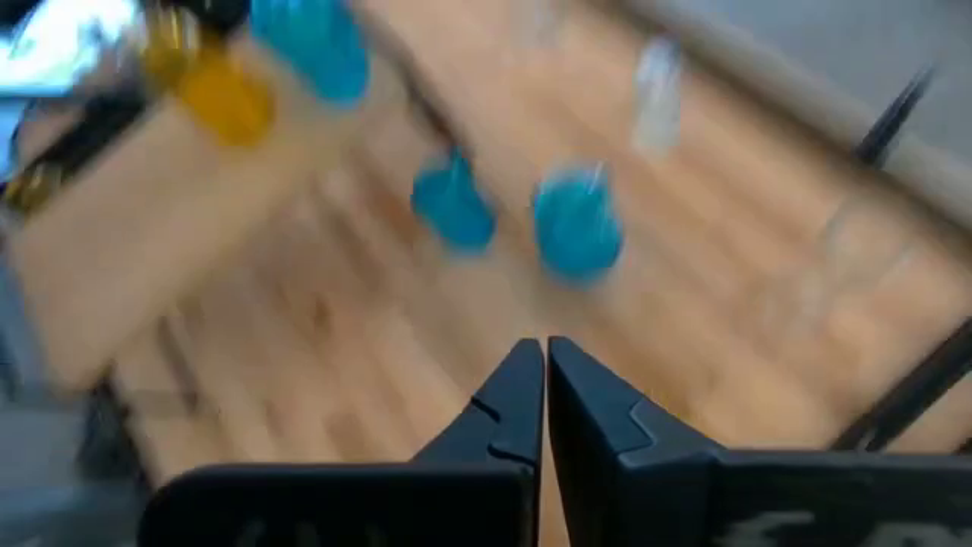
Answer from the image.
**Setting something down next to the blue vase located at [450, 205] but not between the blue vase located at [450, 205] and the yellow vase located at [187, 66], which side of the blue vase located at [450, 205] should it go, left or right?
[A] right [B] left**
[A]

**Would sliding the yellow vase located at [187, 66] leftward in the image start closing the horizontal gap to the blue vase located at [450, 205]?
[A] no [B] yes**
[A]

